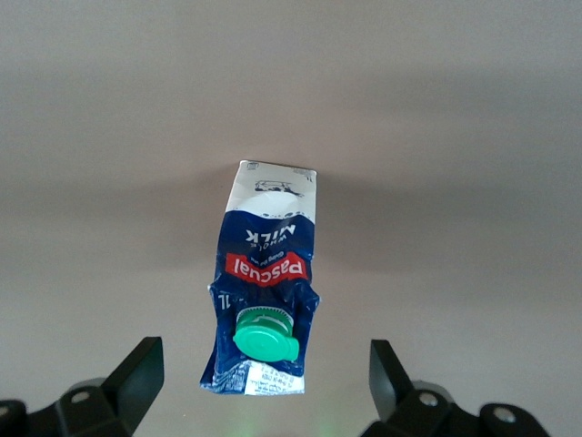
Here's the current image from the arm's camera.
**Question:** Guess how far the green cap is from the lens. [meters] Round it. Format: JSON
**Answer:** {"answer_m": 0.18}

